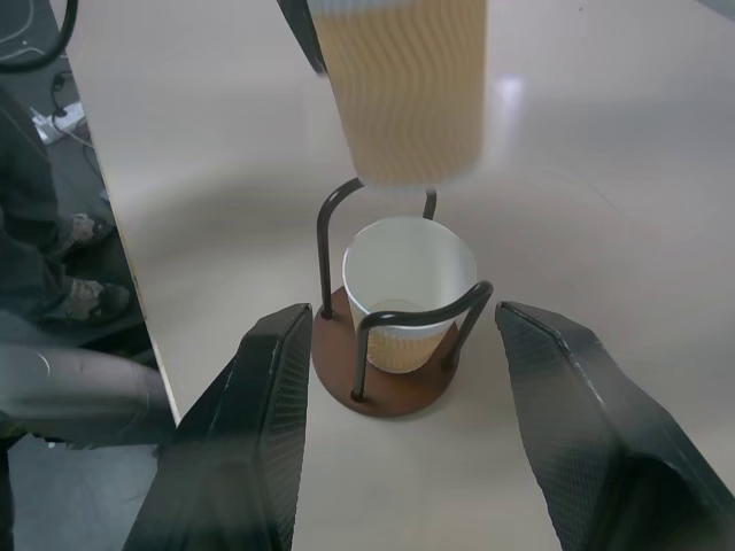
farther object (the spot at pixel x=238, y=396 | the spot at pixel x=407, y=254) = spot at pixel x=407, y=254
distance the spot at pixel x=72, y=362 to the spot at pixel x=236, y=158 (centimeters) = 24.8
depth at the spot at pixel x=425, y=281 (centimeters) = 28.1
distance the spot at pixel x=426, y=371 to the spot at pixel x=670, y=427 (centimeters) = 24.2
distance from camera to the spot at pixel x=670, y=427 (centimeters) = 6.2
